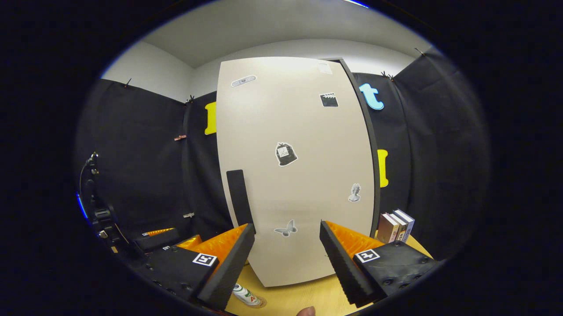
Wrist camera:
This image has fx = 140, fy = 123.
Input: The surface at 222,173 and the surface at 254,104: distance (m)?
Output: 0.199m
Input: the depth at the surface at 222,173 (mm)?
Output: 308mm
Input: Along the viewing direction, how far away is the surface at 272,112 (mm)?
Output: 314mm
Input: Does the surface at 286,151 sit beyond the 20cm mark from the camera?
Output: Yep
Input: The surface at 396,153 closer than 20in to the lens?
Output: Nope
